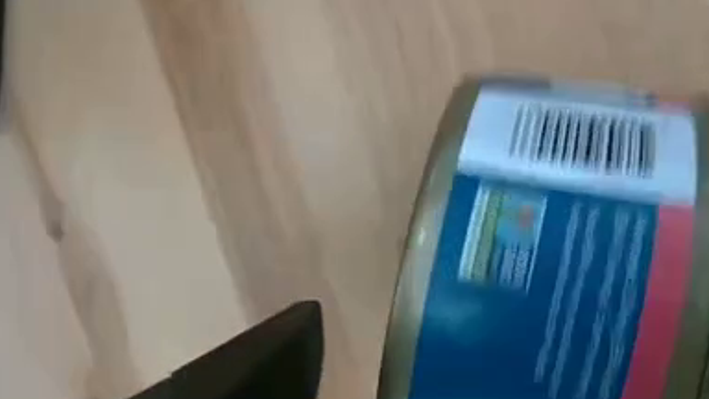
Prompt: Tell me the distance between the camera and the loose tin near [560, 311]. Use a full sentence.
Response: Measured from the camera, the loose tin near [560, 311] is 64 millimetres away.

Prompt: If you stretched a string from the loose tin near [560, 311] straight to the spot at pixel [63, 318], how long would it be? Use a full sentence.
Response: The direct distance between the loose tin near [560, 311] and the spot at pixel [63, 318] works out to 168 millimetres.

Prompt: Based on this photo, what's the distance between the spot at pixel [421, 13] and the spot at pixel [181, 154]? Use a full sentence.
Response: The distance of the spot at pixel [421, 13] from the spot at pixel [181, 154] is about 78 millimetres.

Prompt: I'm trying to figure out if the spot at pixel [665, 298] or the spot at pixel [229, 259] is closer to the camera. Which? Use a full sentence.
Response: Of the spot at pixel [229, 259] and the spot at pixel [665, 298], the one nearer the lens is the spot at pixel [665, 298].

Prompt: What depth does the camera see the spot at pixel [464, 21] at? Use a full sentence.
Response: The spot at pixel [464, 21] appears at a camera distance of 160 millimetres.

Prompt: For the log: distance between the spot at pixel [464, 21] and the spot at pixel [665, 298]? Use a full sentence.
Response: distance from the spot at pixel [464, 21] to the spot at pixel [665, 298] is roughly 114 millimetres

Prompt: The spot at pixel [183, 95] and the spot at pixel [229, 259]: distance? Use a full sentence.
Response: The spot at pixel [229, 259] lies at a distance from the spot at pixel [183, 95] of about 48 millimetres.

